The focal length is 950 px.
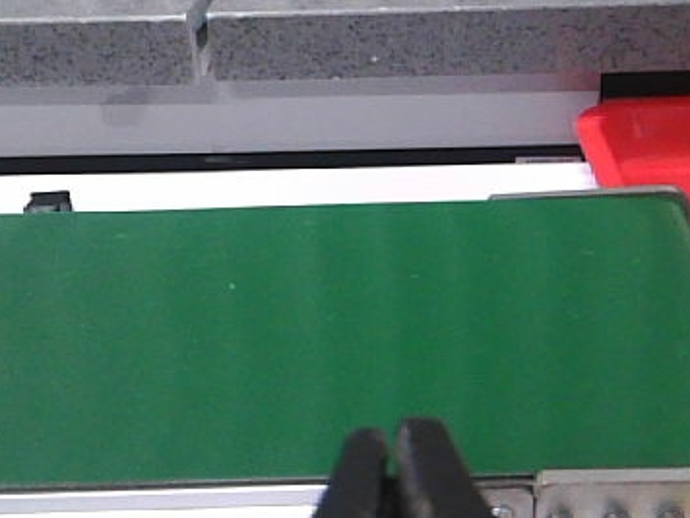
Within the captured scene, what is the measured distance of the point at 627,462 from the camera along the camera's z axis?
0.249m

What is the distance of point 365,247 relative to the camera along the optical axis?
1.148ft

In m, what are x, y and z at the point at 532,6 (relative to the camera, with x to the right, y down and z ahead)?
(0.098, -0.132, 0.496)

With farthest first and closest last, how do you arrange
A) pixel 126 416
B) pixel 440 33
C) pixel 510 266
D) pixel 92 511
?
pixel 440 33 > pixel 510 266 > pixel 126 416 > pixel 92 511

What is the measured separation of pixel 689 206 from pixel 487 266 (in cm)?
9.1

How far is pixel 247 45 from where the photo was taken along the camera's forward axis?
0.518 meters

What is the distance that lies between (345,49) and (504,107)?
3.88 inches

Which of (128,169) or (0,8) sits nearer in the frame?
(0,8)

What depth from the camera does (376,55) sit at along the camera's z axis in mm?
516

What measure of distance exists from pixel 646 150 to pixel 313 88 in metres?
0.192

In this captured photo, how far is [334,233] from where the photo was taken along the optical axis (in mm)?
359

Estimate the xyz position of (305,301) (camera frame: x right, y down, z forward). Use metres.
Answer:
(-0.013, 0.014, 0.323)

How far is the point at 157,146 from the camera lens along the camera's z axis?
57.6 centimetres

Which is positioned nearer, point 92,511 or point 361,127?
point 92,511

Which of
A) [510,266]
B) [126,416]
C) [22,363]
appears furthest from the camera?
[510,266]

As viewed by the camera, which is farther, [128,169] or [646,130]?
[128,169]

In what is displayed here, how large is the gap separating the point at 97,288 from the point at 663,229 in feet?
0.671

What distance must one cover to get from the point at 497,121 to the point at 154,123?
0.659 ft

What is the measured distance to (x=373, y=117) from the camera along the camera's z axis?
21.74 inches

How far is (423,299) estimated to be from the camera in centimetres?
31.9

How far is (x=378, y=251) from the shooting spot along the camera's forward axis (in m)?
0.347

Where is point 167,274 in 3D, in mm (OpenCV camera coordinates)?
(-63, 5, 343)

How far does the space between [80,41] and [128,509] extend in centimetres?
33.3
